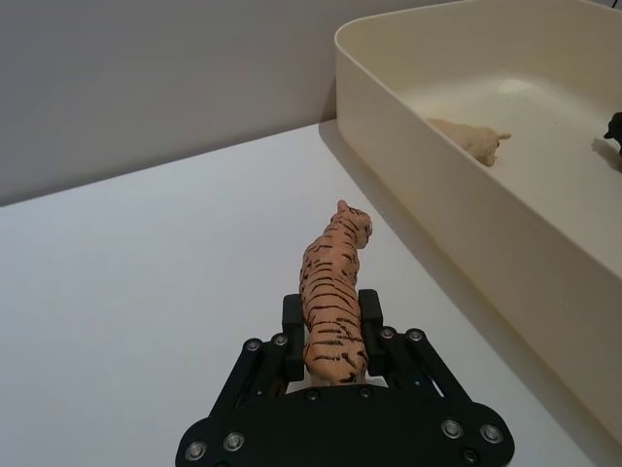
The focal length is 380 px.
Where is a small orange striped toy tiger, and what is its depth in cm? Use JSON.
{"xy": [335, 355], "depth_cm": 14.3}
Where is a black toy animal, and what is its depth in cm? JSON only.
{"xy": [614, 131], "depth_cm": 30.6}
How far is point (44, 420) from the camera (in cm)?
16.5
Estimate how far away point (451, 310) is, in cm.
21.5
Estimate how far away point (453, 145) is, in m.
0.19
